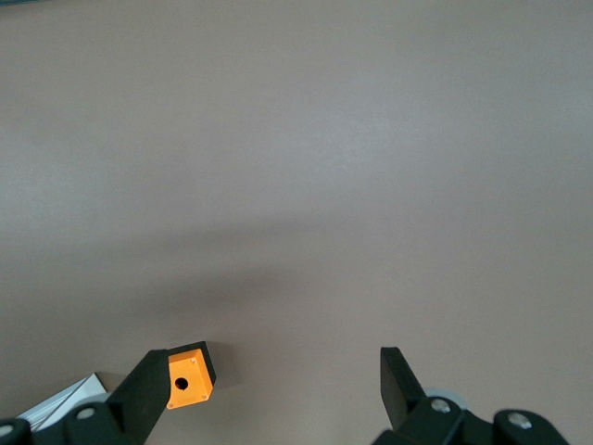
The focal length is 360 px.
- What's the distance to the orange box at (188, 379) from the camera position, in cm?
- 59.1 cm
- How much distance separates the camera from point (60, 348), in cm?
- 64.8 cm
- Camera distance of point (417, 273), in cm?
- 63.1 cm
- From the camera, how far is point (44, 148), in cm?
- 60.1 cm
